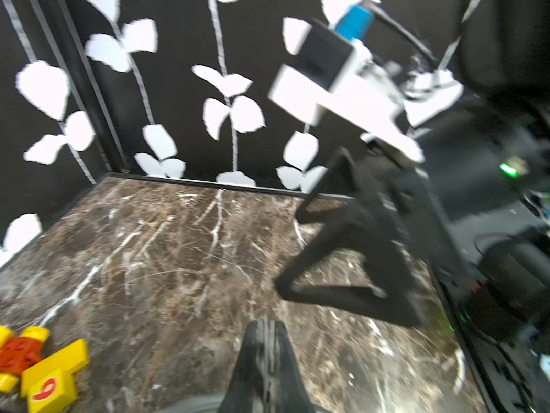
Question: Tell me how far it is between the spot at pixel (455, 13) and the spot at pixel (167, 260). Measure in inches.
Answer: 24.1 inches.

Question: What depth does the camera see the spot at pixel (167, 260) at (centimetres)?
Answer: 39.2 centimetres.

